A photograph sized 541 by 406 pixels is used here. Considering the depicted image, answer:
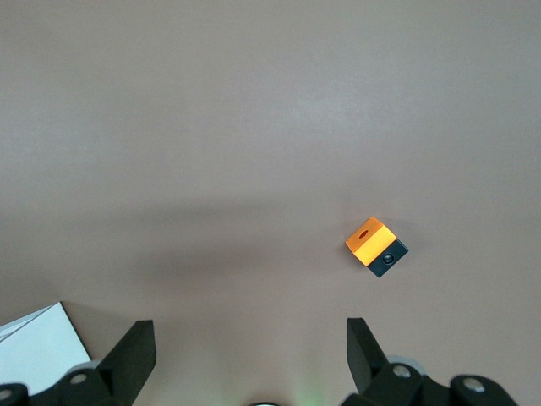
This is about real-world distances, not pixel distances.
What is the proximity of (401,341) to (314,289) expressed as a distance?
0.695ft

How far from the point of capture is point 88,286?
657 millimetres

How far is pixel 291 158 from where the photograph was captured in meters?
0.605

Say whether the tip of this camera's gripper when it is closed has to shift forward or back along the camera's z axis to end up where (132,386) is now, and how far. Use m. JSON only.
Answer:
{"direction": "back", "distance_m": 0.037}

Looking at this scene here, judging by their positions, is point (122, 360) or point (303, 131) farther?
point (303, 131)

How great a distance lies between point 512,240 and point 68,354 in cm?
89.9

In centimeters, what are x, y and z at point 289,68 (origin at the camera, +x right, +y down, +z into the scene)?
(3.0, -23.9, 57.7)

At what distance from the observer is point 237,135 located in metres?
0.600

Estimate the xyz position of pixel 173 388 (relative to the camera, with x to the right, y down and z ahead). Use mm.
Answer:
(-212, 396, 696)

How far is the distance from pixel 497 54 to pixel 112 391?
0.716 meters

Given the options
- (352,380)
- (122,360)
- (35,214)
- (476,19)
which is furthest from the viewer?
(352,380)

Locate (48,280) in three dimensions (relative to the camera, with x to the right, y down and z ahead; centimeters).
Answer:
(-45.4, 15.4, 65.6)

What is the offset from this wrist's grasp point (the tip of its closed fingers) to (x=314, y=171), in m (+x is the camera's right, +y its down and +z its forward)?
(0.088, -0.121, 0.444)

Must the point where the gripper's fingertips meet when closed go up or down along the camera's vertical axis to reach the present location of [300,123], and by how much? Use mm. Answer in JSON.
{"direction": "up", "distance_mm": 207}

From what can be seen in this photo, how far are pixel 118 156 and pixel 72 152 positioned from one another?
89 mm

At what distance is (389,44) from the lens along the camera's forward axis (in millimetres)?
566

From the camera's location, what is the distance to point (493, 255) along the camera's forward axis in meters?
0.627

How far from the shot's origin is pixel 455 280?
2.092ft

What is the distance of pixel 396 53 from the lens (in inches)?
22.37

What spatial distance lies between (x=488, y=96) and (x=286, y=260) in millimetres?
470

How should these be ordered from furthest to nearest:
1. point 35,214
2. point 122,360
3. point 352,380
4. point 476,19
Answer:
point 352,380, point 35,214, point 476,19, point 122,360

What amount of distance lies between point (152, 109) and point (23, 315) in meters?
0.504

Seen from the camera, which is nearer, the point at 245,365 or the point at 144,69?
the point at 144,69

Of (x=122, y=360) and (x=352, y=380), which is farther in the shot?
(x=352, y=380)

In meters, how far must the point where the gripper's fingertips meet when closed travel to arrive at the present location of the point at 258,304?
0.513

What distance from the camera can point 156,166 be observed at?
2.012ft

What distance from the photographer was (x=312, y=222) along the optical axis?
0.624 meters
